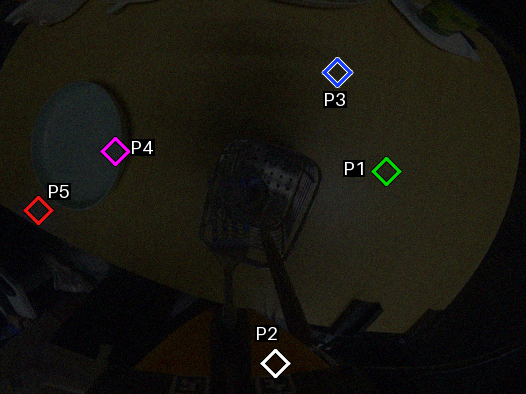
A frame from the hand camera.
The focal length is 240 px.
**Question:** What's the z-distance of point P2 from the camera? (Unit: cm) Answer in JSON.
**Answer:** {"estimate_cm": 7.3}

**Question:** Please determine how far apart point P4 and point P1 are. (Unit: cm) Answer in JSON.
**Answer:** {"estimate_cm": 33.3}

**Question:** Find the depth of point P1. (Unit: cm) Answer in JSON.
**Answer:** {"estimate_cm": 25.3}

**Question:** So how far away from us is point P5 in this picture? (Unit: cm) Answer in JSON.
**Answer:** {"estimate_cm": 30.6}

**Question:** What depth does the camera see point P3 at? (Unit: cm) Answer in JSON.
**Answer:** {"estimate_cm": 22.9}

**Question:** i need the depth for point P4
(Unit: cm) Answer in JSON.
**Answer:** {"estimate_cm": 26.3}

